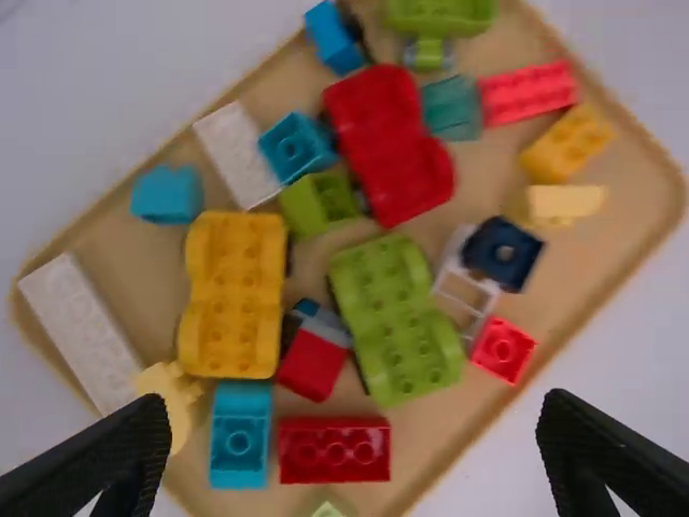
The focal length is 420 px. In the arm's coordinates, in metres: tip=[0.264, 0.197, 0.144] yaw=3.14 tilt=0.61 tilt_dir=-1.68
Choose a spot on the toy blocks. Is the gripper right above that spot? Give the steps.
Toy blocks: at (335, 450)
Where the gripper would land: (336, 360)
Error right in the picture ~ 0.000 m
Error up in the picture ~ -0.052 m
Picture right, in the arm's axes = (cos(yaw), sin(yaw)) = (cos(3.14), sin(3.14)) = (-1.000, 0.002)
Picture up, in the arm's axes = (-sin(yaw), cos(yaw)) = (-0.002, -1.000)
Move = error right * picture right + error up * picture up = 0.000 * (-1.000, 0.002) + (-0.052) * (-0.002, -1.000) = (0.000, 0.052) m
Goal = tip + move = (0.264, 0.197) + (0.000, 0.052) = (0.264, 0.249) m
Length of the move = sqrt(0.000**2 + 0.052**2) = 0.052 m
Lined up (within 0.02 m)? 0.052 >= 0.02, so no
